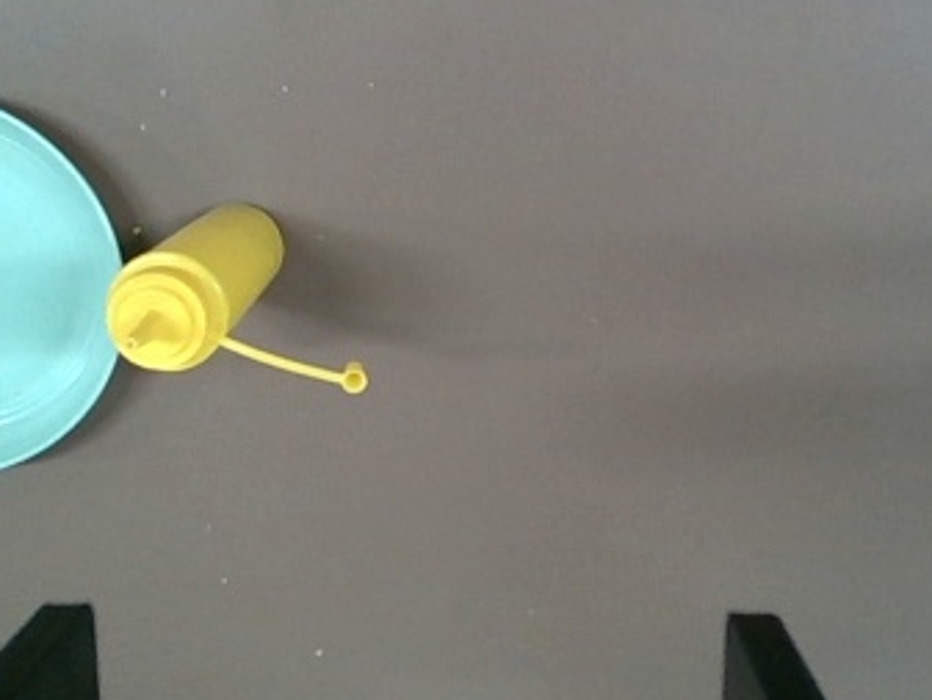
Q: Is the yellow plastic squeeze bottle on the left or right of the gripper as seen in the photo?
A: left
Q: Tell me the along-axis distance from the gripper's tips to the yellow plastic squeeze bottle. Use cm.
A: 24.6 centimetres
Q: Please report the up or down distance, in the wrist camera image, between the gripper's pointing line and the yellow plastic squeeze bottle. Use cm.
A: up: 1.0 centimetres
